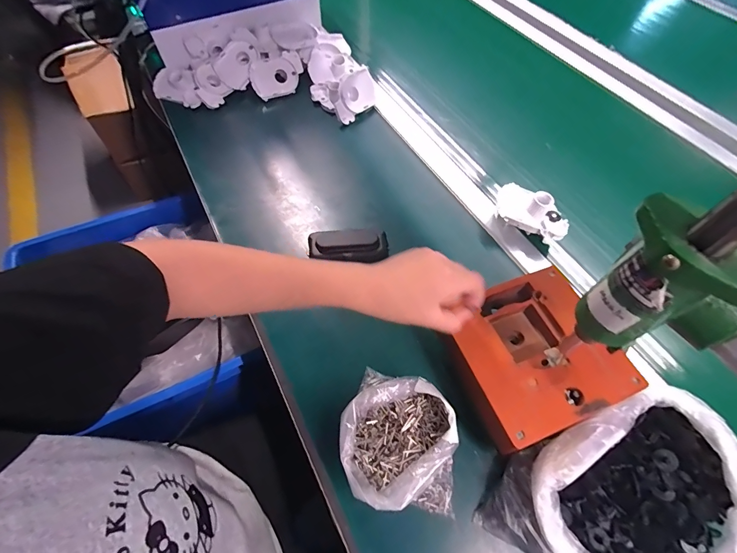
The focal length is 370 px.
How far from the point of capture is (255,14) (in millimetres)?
661

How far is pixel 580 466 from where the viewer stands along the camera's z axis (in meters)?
0.322

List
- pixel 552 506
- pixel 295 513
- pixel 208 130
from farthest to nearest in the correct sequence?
1. pixel 208 130
2. pixel 295 513
3. pixel 552 506

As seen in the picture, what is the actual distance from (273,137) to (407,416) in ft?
1.773

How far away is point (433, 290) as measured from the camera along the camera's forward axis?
1.045 ft

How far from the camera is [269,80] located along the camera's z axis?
66.7 cm

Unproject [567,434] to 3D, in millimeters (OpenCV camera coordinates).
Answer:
(188, 149, 346)

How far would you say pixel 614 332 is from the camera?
9.84 inches

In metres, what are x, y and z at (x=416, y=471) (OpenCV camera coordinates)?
(0.043, 0.173, 0.324)

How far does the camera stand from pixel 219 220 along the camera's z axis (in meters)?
0.555

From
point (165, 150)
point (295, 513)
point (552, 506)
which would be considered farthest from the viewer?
point (165, 150)

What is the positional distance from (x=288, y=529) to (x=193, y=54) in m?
0.819

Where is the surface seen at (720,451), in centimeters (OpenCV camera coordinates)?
(31.8, 15.8, 33.1)

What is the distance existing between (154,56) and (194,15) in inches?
7.00

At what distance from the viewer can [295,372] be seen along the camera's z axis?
17.66 inches

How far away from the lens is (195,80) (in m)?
0.655

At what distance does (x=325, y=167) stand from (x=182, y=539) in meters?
0.511

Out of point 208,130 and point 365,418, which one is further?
point 208,130

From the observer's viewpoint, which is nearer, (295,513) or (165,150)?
(295,513)

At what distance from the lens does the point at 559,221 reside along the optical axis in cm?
50.4

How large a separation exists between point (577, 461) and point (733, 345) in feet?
0.555

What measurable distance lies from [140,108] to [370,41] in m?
0.849

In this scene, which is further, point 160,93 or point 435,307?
point 160,93
